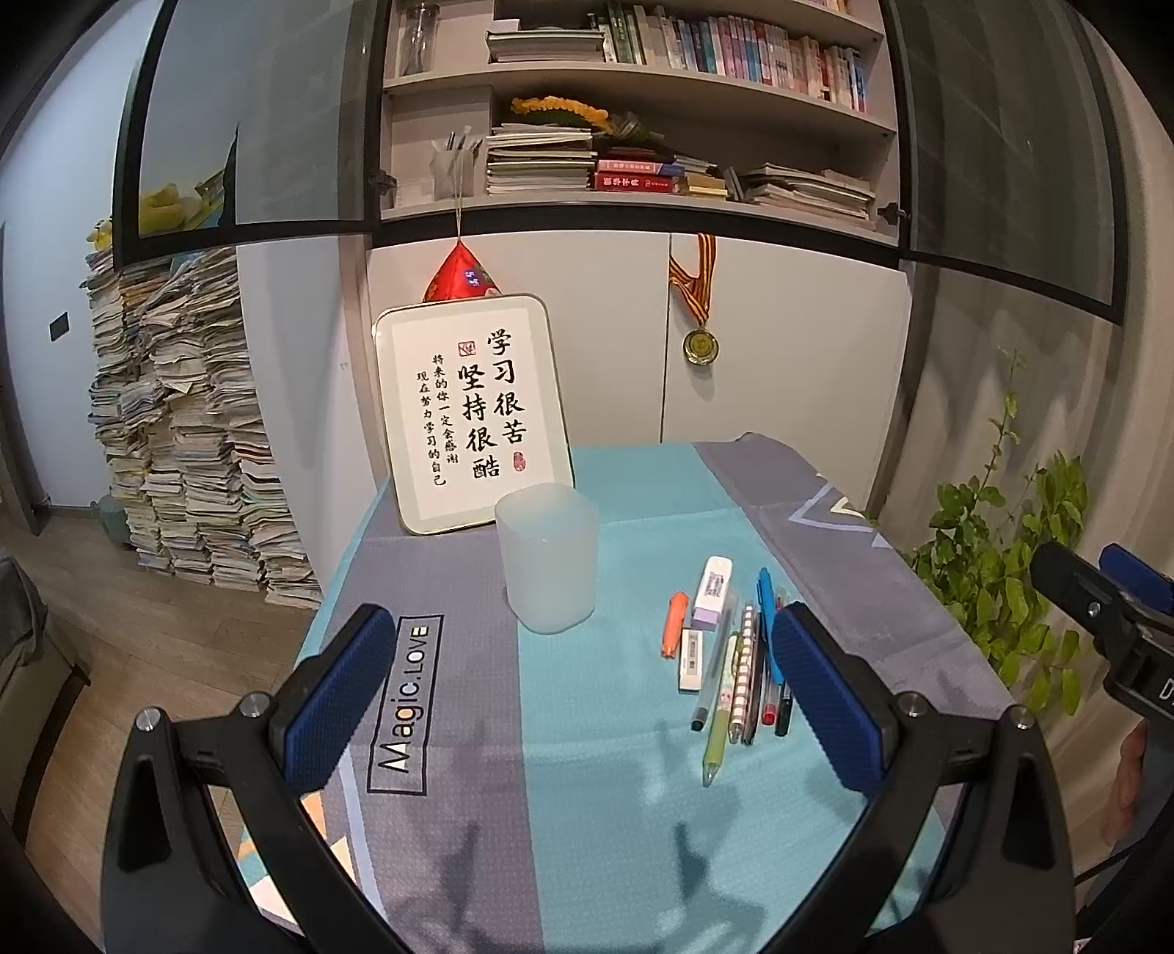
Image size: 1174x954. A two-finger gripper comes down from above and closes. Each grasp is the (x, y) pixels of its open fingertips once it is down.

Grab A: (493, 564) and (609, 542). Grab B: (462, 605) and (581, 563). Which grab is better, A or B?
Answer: A

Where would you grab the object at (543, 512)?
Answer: [[489, 544], [606, 538]]

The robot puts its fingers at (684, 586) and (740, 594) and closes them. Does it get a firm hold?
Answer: Yes

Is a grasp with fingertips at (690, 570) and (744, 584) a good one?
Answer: Yes

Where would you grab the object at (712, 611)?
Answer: [[687, 590], [736, 600]]

